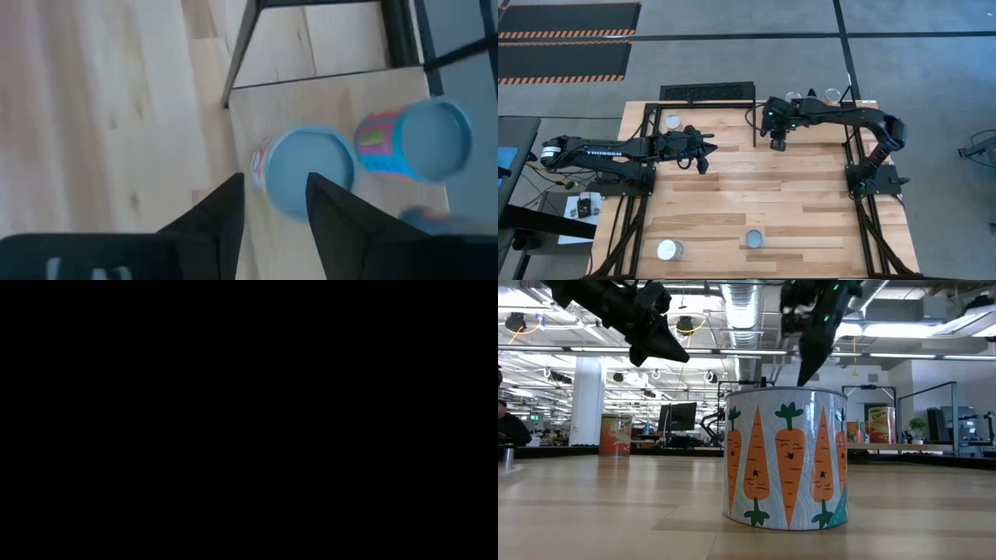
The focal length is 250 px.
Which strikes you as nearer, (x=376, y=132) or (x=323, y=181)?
(x=323, y=181)

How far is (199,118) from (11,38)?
0.584 ft

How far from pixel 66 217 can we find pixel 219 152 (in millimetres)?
149

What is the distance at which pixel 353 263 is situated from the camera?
6.7cm

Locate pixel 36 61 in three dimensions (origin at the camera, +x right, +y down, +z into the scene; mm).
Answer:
(-194, -73, 225)

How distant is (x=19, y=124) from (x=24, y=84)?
0.120ft

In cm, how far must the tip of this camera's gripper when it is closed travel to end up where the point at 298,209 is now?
6.1

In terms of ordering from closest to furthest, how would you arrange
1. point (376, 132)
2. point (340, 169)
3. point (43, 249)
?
1. point (43, 249)
2. point (340, 169)
3. point (376, 132)

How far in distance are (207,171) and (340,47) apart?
7.87 inches

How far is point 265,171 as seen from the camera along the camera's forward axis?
6.25 inches

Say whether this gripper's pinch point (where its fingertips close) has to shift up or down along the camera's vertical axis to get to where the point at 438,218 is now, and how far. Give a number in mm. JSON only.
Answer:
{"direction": "down", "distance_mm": 44}

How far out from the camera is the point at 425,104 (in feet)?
0.590

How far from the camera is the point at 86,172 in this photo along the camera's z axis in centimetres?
22.9

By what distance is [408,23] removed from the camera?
281mm

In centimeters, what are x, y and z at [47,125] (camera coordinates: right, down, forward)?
(-18.3, -1.5, 22.5)

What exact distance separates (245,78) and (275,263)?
17.8 centimetres

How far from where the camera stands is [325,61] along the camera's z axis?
27.7 centimetres

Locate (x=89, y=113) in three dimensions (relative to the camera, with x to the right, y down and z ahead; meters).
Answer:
(-0.150, -0.027, 0.232)

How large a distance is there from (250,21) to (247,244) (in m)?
0.219

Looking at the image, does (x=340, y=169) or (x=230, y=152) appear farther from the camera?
(x=230, y=152)

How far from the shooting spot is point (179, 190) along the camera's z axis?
24.4 cm

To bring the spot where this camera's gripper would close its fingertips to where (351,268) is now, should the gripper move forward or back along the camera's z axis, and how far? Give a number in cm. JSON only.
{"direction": "back", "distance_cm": 4.1}

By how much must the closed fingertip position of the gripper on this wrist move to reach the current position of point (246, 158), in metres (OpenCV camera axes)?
(-0.015, -0.005, 0.103)

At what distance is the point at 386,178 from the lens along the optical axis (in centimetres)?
23.4

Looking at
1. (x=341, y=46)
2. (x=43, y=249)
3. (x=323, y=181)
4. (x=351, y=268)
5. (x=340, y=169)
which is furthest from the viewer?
(x=341, y=46)

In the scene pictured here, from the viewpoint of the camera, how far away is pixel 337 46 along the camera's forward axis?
11.05 inches

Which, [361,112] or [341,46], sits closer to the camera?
[361,112]
